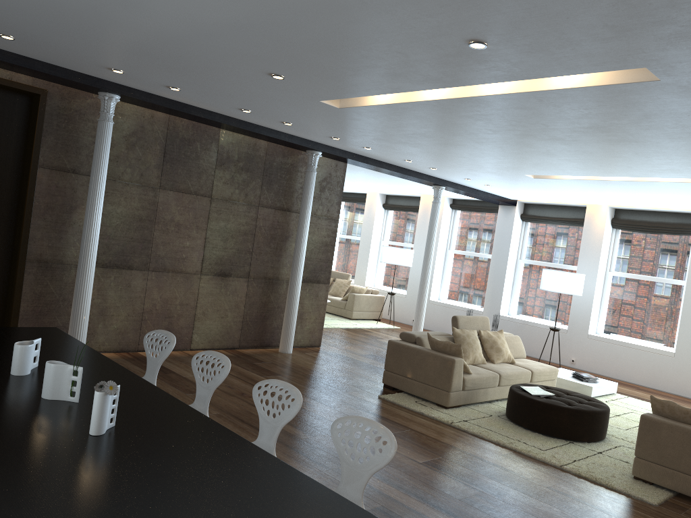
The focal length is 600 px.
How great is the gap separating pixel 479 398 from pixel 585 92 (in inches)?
155

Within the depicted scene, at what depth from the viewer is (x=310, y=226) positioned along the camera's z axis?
8924 millimetres

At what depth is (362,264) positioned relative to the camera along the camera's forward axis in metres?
15.0

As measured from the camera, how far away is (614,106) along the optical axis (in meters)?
4.53

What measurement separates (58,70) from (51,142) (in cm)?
81

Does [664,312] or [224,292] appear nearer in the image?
[224,292]

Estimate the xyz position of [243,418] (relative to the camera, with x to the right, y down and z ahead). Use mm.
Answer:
(-913, 1425, 5343)

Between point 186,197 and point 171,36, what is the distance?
3.30m

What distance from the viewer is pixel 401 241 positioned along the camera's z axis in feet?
47.9

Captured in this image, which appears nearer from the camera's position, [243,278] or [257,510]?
[257,510]

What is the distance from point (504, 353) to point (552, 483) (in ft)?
10.5

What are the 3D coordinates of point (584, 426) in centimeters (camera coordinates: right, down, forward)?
(242, 170, 605)

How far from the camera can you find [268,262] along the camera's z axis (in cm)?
847

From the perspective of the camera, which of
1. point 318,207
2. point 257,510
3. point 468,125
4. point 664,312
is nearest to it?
point 257,510

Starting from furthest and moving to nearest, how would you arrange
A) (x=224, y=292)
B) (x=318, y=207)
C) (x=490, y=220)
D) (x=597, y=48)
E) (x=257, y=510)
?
(x=490, y=220) → (x=318, y=207) → (x=224, y=292) → (x=597, y=48) → (x=257, y=510)

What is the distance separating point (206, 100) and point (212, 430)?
460 cm

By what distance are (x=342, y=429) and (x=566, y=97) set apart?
3.03m

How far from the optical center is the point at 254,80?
5.33 metres

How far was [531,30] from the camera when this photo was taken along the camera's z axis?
3.30 m

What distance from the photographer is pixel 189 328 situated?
25.4 feet

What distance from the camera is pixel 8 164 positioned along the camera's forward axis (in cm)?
628

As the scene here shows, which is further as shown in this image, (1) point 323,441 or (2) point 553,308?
(2) point 553,308

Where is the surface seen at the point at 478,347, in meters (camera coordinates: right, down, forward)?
(1.70, 1.12, 7.64)
